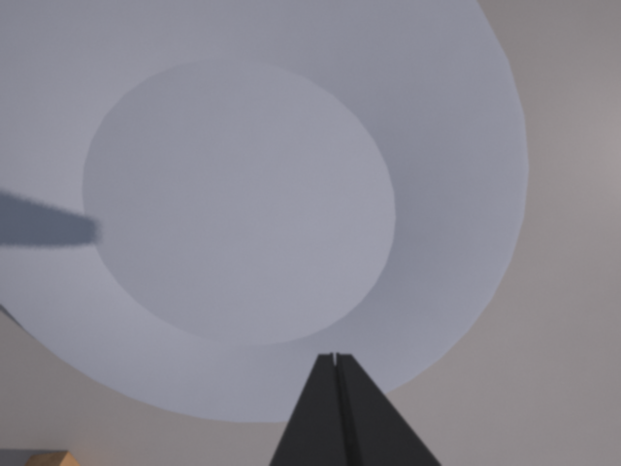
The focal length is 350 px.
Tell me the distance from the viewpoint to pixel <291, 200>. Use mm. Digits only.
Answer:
169
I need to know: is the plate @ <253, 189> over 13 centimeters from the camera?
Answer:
yes
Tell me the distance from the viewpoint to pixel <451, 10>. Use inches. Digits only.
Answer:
4.9
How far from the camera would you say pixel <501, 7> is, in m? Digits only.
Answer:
0.137
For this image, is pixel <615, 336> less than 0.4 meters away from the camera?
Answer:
yes
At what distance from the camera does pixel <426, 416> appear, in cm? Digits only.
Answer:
24.5
